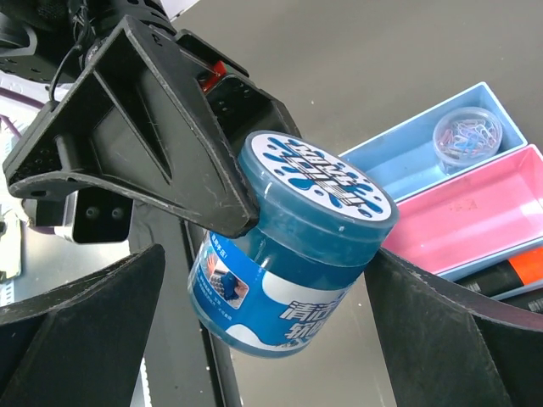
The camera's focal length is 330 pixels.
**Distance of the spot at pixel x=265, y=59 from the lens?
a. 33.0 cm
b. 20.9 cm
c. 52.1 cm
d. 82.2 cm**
c

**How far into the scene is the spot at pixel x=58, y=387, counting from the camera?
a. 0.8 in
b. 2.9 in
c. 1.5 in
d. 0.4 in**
b

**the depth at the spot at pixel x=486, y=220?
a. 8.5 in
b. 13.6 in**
b

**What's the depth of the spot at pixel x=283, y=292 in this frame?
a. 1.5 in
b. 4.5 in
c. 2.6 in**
b

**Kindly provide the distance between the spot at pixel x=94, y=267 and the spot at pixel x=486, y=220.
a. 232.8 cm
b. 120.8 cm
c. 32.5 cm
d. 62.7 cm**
d

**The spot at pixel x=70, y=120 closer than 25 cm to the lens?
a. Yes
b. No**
a

